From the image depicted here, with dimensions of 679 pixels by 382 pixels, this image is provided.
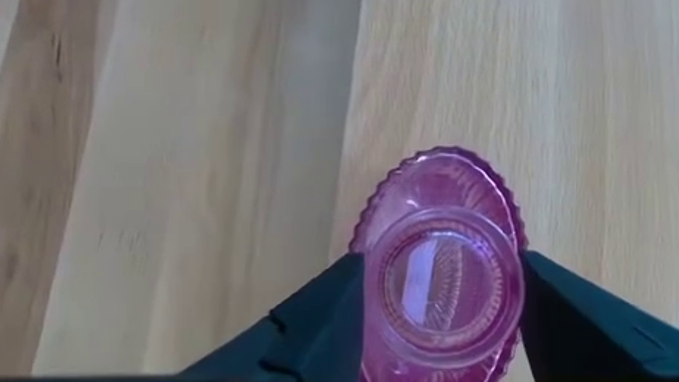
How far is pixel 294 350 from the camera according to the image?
0.211 feet

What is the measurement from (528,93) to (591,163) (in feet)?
0.126

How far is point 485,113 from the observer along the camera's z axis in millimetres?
187

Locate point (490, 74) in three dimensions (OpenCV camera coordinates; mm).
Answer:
(62, -48, 189)

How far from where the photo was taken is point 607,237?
17.9cm

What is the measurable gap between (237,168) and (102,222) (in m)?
0.063

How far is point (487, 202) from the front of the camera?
108 mm

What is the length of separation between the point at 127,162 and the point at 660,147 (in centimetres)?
23.3

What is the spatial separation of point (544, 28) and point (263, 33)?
13.1 cm

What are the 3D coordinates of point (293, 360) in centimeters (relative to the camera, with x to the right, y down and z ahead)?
(-0.6, 2.2, 6.2)

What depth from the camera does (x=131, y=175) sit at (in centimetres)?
22.6

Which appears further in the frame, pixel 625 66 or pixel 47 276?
pixel 47 276

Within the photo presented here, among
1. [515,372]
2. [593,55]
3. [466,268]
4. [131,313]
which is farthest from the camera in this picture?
[131,313]

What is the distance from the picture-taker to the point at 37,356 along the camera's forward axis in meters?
0.214

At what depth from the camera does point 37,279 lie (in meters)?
0.219

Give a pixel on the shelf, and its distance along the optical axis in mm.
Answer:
(180, 149), 228 mm

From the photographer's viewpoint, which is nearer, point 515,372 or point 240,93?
point 515,372

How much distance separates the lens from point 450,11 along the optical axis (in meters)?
0.194
